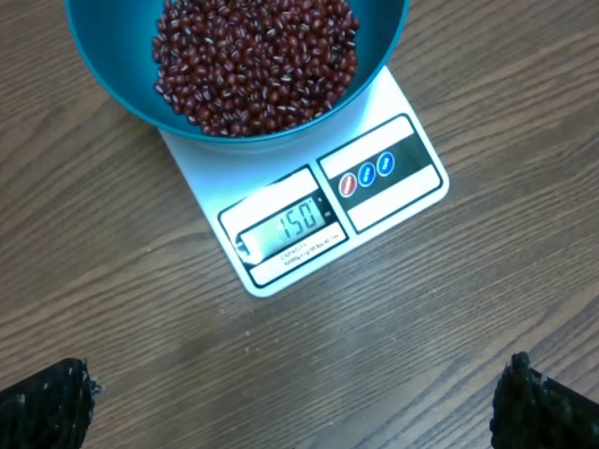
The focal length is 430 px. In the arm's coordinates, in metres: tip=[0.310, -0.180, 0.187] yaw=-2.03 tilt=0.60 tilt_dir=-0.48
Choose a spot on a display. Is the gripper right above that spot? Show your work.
Display: at (292, 225)
Where the gripper would land: (294, 323)
Offset right in the image ≈ -0.002 m
Offset up in the image ≈ 0.063 m
Image right, in the arm's axes = (cos(yaw), sin(yaw)) = (cos(-2.03), sin(-2.03)) = (-0.443, -0.896)
Image up, in the arm's axes = (-sin(yaw), cos(yaw)) = (0.896, -0.443)
Move = offset right × image right + offset up × image up = -0.002 × (-0.443, -0.896) + 0.063 × (0.896, -0.443) = (0.057, -0.026) m
New position = tip + move = (0.310, -0.180) + (0.057, -0.026) = (0.367, -0.206) m
Distance to move = √(0.057² + (-0.026)²) = 0.063 m
Lined up (within 0.02 m)? 0.063 ≥ 0.02, so no
